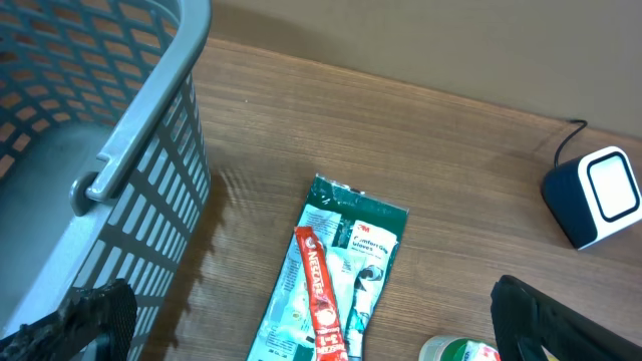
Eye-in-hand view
deeper object, the surface at (487, 48) vs the surface at (99, 94): The surface at (487, 48).
deeper object, the surface at (558, 112) vs the surface at (104, 198): The surface at (558, 112).
depth of the surface at (320, 120): 51 cm.
